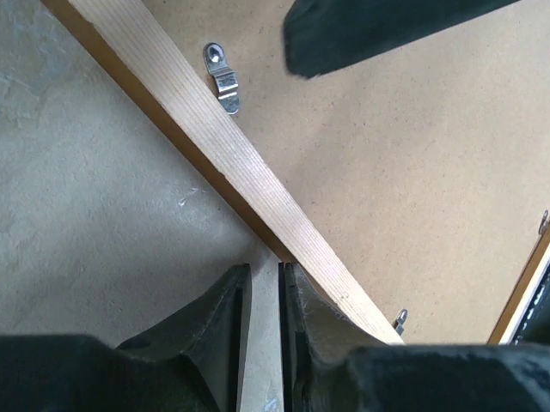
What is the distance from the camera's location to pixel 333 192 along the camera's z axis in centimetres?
16.2

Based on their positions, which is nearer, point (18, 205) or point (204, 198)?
point (18, 205)

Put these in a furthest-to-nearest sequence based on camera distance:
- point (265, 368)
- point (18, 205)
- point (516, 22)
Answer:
1. point (516, 22)
2. point (265, 368)
3. point (18, 205)

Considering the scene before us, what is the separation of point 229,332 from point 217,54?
0.086 meters

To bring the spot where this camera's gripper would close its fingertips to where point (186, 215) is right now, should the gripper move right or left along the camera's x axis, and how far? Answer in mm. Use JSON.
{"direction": "left", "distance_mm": 28}

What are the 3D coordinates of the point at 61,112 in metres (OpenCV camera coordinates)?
(-0.061, -0.027, 0.107)

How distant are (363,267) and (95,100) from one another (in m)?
0.135

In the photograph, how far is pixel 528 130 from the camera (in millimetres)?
266

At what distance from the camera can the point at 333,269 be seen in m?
0.157

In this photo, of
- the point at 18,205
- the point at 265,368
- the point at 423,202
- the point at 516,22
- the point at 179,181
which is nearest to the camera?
the point at 18,205

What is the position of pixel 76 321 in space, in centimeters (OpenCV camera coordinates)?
(-6.3, 3.7, 11.9)

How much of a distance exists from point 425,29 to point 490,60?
0.546 feet

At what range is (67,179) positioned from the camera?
111mm

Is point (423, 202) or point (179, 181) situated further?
point (423, 202)

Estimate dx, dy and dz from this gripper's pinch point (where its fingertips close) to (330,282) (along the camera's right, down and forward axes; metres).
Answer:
(0.027, 0.006, 0.009)

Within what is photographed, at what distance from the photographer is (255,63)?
0.131 m

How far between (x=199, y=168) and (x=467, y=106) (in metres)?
0.167

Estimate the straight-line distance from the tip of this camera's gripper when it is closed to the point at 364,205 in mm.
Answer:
60

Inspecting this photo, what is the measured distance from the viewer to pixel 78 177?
0.368 ft

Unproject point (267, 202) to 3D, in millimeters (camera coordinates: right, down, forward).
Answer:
(-3, -1, 132)

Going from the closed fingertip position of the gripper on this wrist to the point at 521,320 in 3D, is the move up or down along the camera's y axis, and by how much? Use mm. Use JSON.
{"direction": "down", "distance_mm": 89}

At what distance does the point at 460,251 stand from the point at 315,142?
144 millimetres

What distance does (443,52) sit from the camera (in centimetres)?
19.0

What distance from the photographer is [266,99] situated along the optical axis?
0.445 ft

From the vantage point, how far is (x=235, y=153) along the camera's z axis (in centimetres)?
12.2

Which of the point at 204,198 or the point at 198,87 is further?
the point at 204,198

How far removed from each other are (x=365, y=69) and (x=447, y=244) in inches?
4.90
